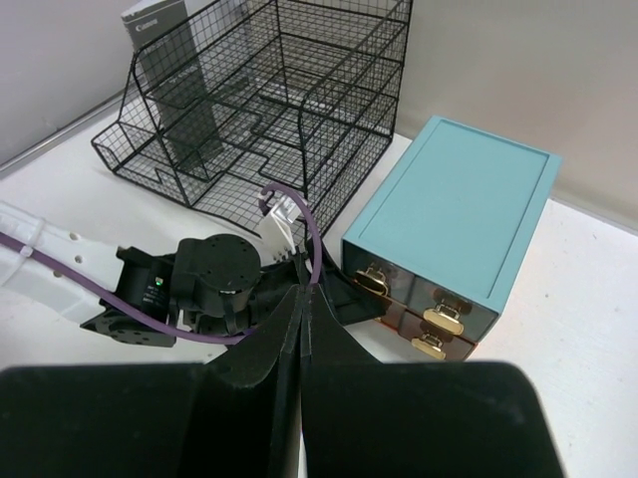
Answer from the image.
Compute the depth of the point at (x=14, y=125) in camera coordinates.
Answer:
77.3 cm
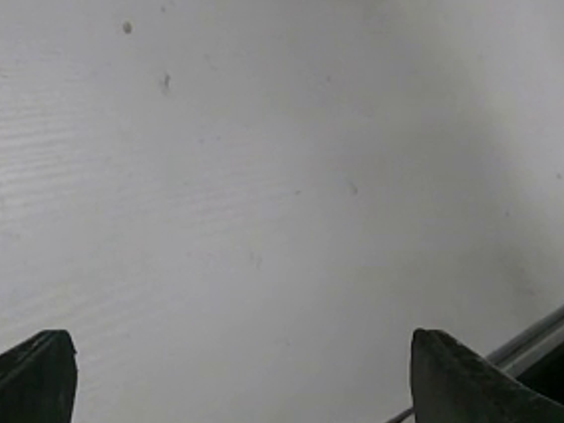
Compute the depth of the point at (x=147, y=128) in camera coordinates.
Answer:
32.5 cm
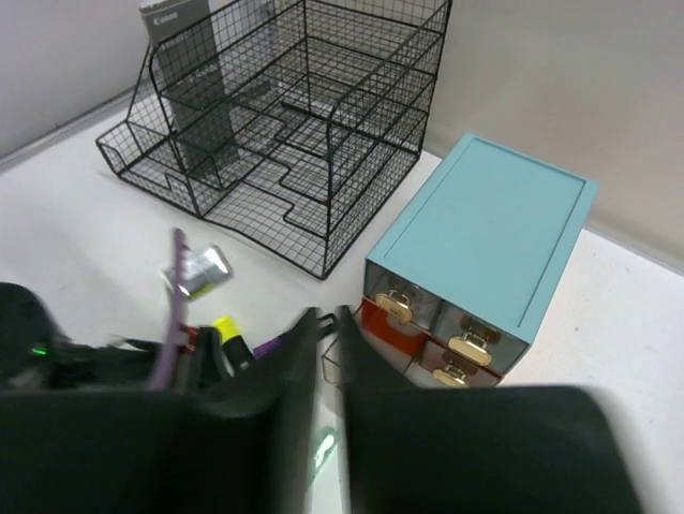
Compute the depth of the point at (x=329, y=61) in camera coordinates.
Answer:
72.0 cm
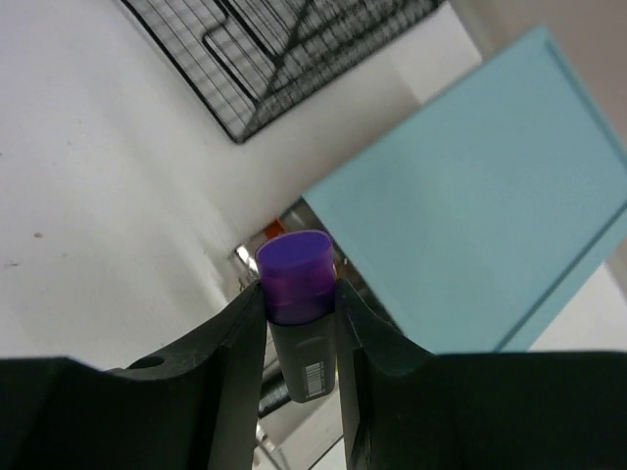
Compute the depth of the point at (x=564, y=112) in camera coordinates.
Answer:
28.0 cm
